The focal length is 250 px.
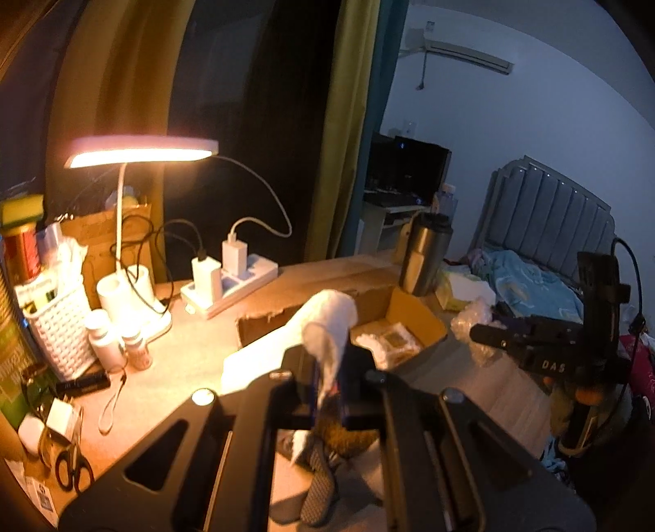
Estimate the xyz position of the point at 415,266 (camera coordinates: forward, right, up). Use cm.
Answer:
(48.1, 17.9, -0.2)

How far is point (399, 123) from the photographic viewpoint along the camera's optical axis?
71.84 inches

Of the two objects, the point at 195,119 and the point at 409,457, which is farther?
the point at 195,119

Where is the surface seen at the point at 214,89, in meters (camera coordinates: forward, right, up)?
(0.591, -0.352, 0.555)

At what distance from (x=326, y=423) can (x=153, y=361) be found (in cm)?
23.3

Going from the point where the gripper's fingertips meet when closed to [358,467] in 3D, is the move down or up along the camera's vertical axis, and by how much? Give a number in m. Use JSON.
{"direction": "down", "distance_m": 0.171}

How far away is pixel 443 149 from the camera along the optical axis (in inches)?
60.03

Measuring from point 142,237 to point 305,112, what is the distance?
0.858m

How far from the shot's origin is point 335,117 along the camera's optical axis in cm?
82.6

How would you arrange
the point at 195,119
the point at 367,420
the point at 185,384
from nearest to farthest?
1. the point at 367,420
2. the point at 185,384
3. the point at 195,119

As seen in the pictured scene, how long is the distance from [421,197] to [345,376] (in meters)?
1.838

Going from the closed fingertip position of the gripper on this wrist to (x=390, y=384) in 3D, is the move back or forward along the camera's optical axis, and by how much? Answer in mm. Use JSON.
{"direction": "back", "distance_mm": 54}

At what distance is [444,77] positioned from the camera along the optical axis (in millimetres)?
1504

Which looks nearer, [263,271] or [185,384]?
[185,384]

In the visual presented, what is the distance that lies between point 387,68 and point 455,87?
77.5cm

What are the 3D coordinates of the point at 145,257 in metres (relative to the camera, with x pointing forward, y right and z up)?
(0.327, -0.287, 0.013)

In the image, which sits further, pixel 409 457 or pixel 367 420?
pixel 367 420

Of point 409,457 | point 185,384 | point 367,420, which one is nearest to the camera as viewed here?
point 409,457

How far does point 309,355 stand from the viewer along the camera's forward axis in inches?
3.83

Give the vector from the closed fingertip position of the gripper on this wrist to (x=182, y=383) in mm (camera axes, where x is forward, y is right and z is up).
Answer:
(113, -173, -108)

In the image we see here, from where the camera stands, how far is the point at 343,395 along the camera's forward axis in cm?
7.7

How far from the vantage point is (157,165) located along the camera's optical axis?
35.3 cm

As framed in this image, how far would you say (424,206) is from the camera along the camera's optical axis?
160.0 cm

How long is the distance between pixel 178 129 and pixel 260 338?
25.63 inches

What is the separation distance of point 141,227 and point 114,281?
0.301 feet

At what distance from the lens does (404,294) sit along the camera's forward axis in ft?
1.253

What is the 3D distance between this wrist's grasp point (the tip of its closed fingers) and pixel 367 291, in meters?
0.249
